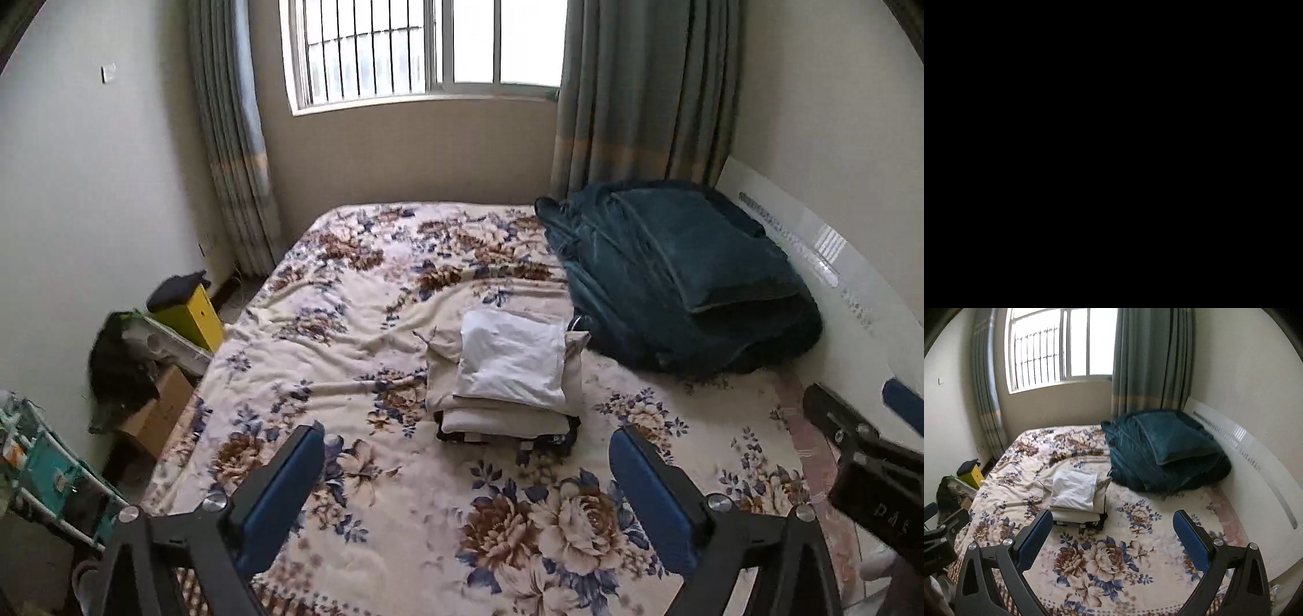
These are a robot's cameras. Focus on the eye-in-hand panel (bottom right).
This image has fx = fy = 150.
Tell me which of the spot at pixel <1067, 576> and the bulky dark teal blanket located at <1161, 450> is more distant from the lens. -> the bulky dark teal blanket located at <1161, 450>
I'd like to know which is nearer the camera: the spot at pixel <1177, 415> or the spot at pixel <1114, 562>. -> the spot at pixel <1114, 562>
What distance is the spot at pixel <1209, 500> from the camera at (mm)? -> about 864 millimeters
Please report the distance between the lens and the spot at pixel <1123, 374>. I need it in mm. -> about 1373 millimeters
From where the camera stands, is the spot at pixel <1037, 424> or the spot at pixel <1091, 593> closer? -> the spot at pixel <1091, 593>
